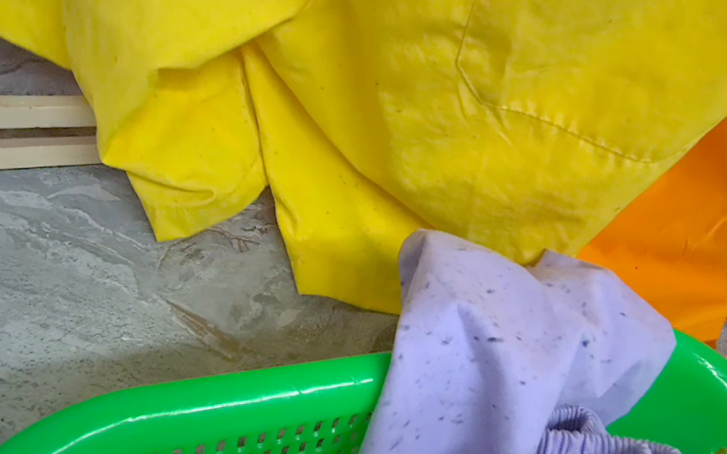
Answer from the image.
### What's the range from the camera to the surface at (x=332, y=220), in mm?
318mm.

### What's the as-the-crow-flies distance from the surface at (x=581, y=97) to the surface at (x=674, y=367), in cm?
14.5cm.

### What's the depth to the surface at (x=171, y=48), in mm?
256mm.

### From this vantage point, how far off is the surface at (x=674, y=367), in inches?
10.8in.

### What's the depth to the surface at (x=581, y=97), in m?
0.248m.

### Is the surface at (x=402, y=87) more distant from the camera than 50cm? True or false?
False.

